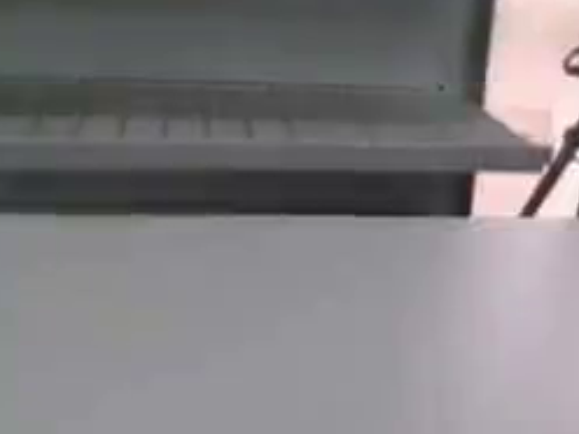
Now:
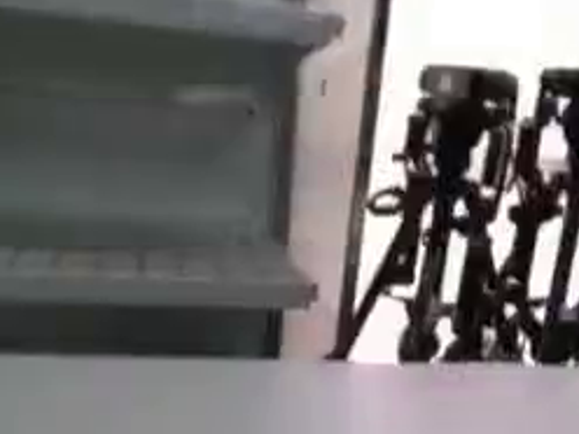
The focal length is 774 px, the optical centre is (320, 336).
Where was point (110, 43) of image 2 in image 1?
out of view
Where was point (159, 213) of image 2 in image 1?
[355, 79]
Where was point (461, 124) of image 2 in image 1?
out of view
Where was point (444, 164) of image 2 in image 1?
out of view
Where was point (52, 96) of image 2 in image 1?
out of view
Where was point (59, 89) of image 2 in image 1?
out of view
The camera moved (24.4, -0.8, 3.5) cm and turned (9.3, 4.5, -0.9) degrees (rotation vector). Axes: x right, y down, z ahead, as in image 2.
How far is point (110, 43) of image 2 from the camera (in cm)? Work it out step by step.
In image 1: out of view, so can't triangulate
Estimated depth: about 127.9 cm
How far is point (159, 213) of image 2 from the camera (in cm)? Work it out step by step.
In image 1: (355, 79)
Lens distortion: small
Corrected for the turn = (355, 79) rotated by (-9.3, -4.5, 0.9) degrees = (297, 213)
Parallax in x = 297 - 159 = 138 px
Pixels from centre = 297 - 320 = -23 px
Depth = (focal length * move right - pixels from centre * move ahead) / parallax = (774 * 24.4 - (-23) * 3.5) / 138 = (18885.6 - (-80.5)) / 138 = 18966.1 / 138 = 137.4 cm
